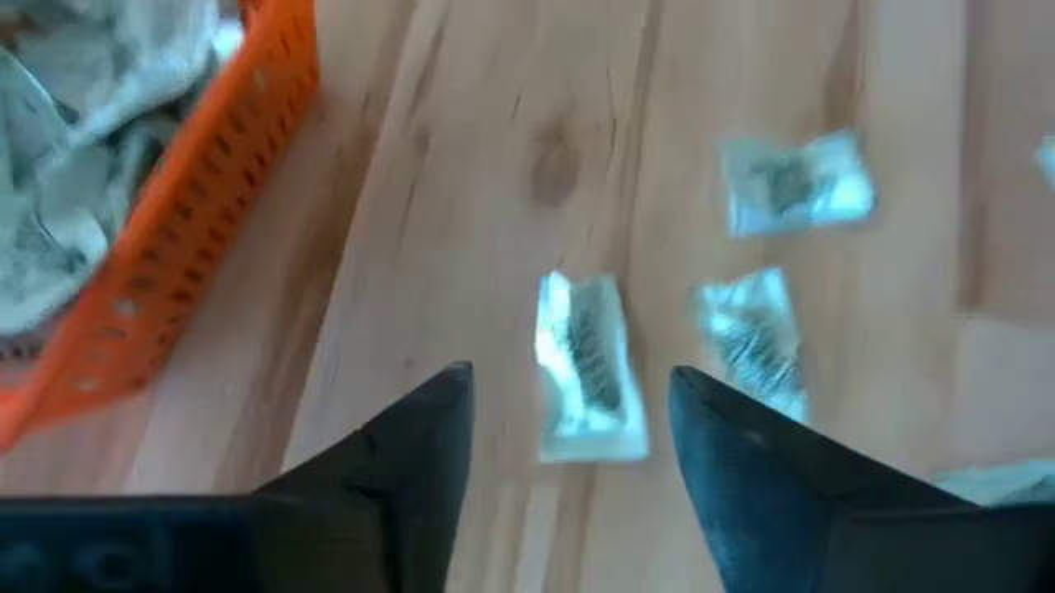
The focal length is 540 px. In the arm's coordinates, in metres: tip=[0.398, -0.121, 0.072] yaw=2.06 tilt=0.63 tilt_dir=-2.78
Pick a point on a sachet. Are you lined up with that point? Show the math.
Sachet: at (587, 363)
Where the gripper would land if lowered vertically: (544, 416)
Offset right in the image ≈ 0.014 m
Offset up in the image ≈ 0.016 m
Image right, in the arm's axes = (cos(yaw), sin(yaw)) = (cos(2.06), sin(2.06)) = (-0.470, 0.883)
Image up, in the arm's axes = (-sin(yaw), cos(yaw)) = (-0.883, -0.470)
Move = offset right * image right + offset up * image up = 0.014 * (-0.470, 0.883) + 0.016 * (-0.883, -0.470) = (-0.021, 0.005) m
Goal = tip + move = (0.398, -0.121) + (-0.021, 0.005) = (0.377, -0.116) m
Distance to move = sqrt((-0.021)^2 + 0.005^2) = 0.022 m
Lined up (within 0.02 m)? 0.022 >= 0.02, so no
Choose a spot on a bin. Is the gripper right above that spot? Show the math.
Bin: at (149, 247)
Where the gripper would land if lowered vertically: (544, 416)
Offset right in the image ≈ -0.104 m
Offset up in the image ≈ 0.037 m
Image right, in the arm's axes = (cos(yaw), sin(yaw)) = (cos(2.06), sin(2.06)) = (-0.470, 0.883)
Image up, in the arm's axes = (-sin(yaw), cos(yaw)) = (-0.883, -0.470)
Move = offset right * image right + offset up * image up = -0.104 * (-0.470, 0.883) + 0.037 * (-0.883, -0.470) = (0.016, -0.109) m
Goal = tip + move = (0.398, -0.121) + (0.016, -0.109) = (0.414, -0.230) m
Distance to move = sqrt(0.016^2 + (-0.109)^2) = 0.110 m
Lined up (within 0.02 m)? 0.110 >= 0.02, so no
